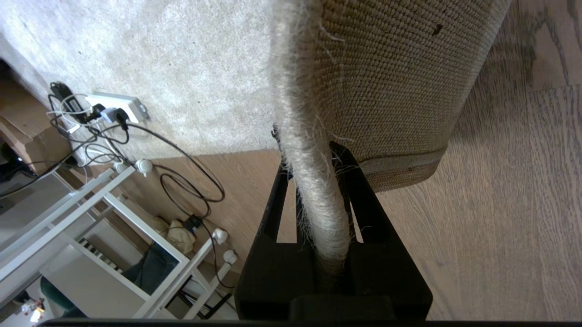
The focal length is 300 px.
**quick q: pixel [535, 96] under 10 centimetres from the cam?**
No

**Which of pixel [110, 156] and pixel [70, 16] is the camera farther from? Tell me briefly.**
Looks like pixel [110, 156].

**140 centimetres: is pixel [107, 89] farther than that from the camera?**
No

**I'd like the distance from the camera to pixel [256, 184]. Tell me briefly.**
Around 70.4 centimetres.

**Which is at a greater distance from the camera, pixel [560, 281] or pixel [16, 52]? Answer in a sentence.**
Pixel [16, 52] is further away.

**What's the straight distance from pixel [110, 156] over to pixel [107, 89]? Tell me briefly.**
Looks like 45.0 centimetres.

**Tell me how far it is between pixel [70, 16] and pixel [256, 184]. Tell me briefly.**
Around 52.9 centimetres, point to point.

**What distance is there between pixel [560, 281] and pixel [535, 96]? Answer in a sentence.**
I get 31.7 centimetres.

